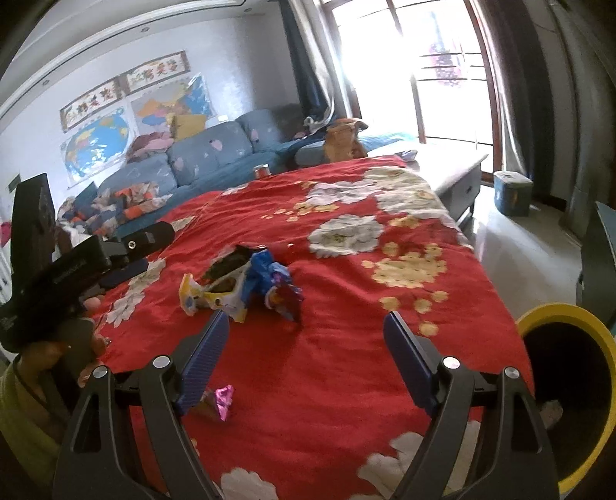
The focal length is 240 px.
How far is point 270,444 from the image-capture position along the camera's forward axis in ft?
0.419

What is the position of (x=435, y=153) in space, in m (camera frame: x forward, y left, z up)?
(1.154, -0.760, 0.587)

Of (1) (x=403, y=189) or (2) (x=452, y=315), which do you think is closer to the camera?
(2) (x=452, y=315)

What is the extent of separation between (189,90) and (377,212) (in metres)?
3.066

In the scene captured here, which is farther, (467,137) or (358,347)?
(467,137)

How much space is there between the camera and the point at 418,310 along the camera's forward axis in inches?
7.83

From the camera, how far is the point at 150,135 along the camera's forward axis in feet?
6.679

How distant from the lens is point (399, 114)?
204.1 cm

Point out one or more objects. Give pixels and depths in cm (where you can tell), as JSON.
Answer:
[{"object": "blue sofa", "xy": [208, 158], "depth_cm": 227.9}, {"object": "yellow-rimmed bin", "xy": [570, 385]}, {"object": "pink foil wrapper", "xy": [222, 402], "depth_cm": 14.1}, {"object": "small blue box", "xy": [512, 192]}, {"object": "metal can", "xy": [262, 169], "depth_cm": 88.8}]

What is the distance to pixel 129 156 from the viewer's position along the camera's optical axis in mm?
1972

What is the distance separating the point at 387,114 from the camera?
2.150 metres

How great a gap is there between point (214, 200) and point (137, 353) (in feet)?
1.916

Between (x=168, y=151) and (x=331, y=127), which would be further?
(x=168, y=151)

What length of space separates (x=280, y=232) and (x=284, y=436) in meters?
0.312

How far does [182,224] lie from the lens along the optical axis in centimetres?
58.3

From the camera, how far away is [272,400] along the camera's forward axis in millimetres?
162

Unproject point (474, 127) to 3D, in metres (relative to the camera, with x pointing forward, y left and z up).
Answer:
(1.510, -1.519, 1.139)

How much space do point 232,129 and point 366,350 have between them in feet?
9.459
